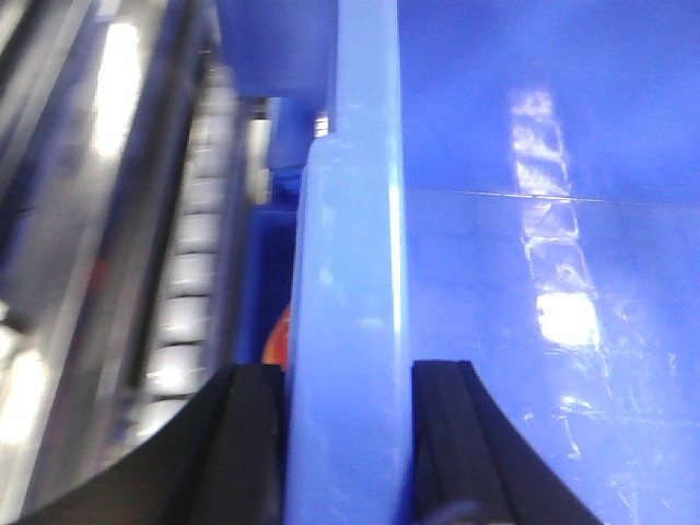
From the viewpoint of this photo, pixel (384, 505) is 0.081 meters away.
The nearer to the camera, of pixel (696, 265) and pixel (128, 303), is pixel (696, 265).
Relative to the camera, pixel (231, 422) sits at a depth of 0.085 meters.
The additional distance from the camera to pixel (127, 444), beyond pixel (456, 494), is 0.245 meters.
